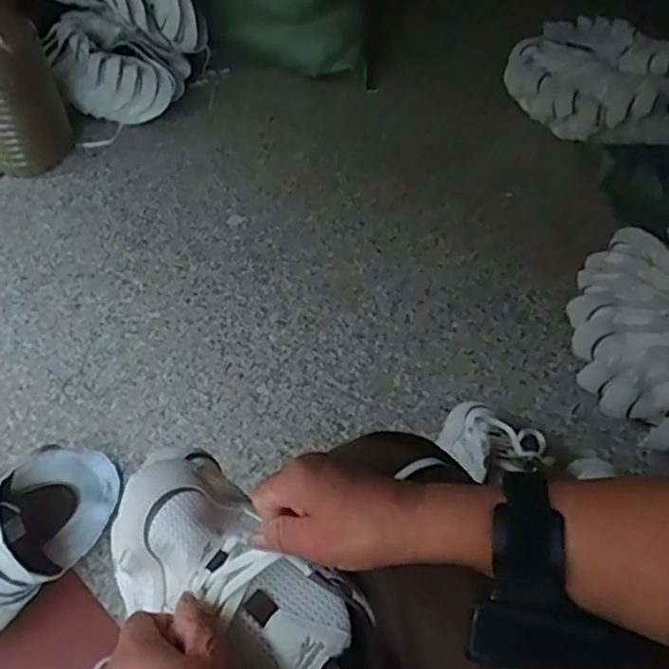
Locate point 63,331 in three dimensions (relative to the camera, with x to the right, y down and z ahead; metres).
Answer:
(-0.490, -0.006, 1.090)

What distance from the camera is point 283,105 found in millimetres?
1546

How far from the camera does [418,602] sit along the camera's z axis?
0.425m

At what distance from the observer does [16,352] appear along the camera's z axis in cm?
105.6

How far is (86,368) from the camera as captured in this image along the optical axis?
1040mm

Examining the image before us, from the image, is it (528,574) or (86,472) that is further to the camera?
(86,472)

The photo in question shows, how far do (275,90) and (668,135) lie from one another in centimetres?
89.8

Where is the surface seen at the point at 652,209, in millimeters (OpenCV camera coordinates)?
(604, -244, 1247)

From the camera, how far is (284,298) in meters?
1.136

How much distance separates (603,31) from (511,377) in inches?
37.54

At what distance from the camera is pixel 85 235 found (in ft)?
4.072

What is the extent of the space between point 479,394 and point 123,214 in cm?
80.3

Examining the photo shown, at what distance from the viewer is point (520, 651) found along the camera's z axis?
364 millimetres

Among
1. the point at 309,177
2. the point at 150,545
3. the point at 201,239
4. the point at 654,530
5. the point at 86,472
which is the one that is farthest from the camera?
the point at 309,177

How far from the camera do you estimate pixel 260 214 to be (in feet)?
4.178

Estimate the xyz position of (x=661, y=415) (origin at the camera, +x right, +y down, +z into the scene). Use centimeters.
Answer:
(44.0, 10.6, 91.2)

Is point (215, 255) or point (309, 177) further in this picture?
point (309, 177)

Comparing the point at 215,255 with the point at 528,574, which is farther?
the point at 215,255

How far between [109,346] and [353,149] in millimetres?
700

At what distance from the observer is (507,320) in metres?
1.083

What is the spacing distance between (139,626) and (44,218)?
111.6 cm

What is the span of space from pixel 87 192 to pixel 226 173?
1.027ft

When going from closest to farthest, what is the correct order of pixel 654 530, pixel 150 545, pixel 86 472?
pixel 654 530, pixel 150 545, pixel 86 472
